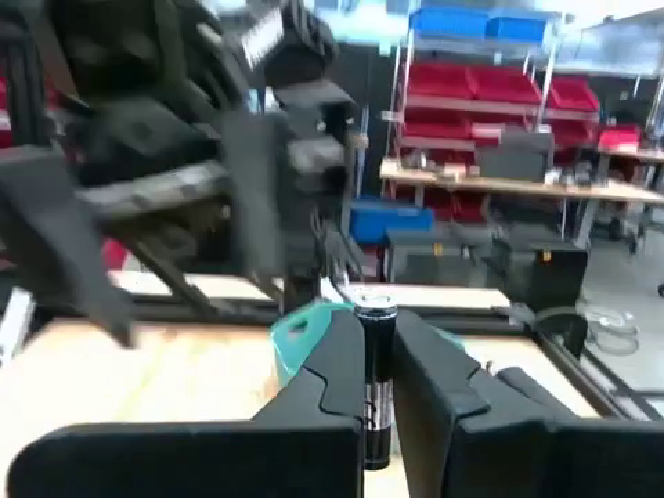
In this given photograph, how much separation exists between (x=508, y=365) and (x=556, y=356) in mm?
98

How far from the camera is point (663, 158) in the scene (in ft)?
10.763

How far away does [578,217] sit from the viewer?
3162mm

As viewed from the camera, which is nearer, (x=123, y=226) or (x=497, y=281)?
(x=123, y=226)

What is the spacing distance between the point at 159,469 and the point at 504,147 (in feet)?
10.671

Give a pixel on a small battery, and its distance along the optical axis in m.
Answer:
(375, 321), 0.096 m

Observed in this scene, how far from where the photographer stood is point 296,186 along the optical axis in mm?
185

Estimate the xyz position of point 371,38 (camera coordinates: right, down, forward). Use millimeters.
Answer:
(314, -1684, 3566)

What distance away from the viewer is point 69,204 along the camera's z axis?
0.149 metres

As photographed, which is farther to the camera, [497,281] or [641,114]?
[641,114]

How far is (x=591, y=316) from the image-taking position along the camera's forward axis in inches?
108.16

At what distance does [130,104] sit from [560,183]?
311.9 centimetres

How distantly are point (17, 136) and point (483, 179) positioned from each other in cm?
280.3

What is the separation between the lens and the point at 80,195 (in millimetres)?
152

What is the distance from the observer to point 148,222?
178 mm

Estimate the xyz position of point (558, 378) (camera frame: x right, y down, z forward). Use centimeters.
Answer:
(30.2, 17.3, 59.2)

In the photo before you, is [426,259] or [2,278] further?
[426,259]

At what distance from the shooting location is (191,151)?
18.1 centimetres
